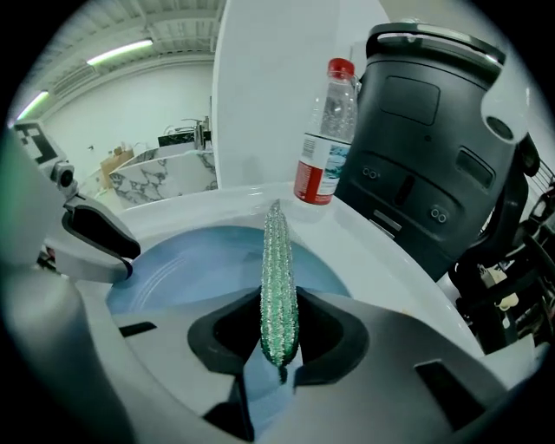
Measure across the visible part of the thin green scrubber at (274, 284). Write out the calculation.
True size ~ 2.2 cm
Endpoints: (261, 284), (295, 284)
Apparent size = 295 - 261 = 34 px
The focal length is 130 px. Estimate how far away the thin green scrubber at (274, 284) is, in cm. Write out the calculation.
Distance from the camera = focal length * true size / apparent size = 130 * 2.2 / 34 = 8.4 cm
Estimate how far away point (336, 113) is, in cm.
11.4
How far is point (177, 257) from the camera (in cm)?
13.4
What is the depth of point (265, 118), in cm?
22.1
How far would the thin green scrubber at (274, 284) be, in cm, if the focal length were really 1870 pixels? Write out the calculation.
Distance from the camera = focal length * true size / apparent size = 1870 * 2.2 / 34 = 121.0 cm
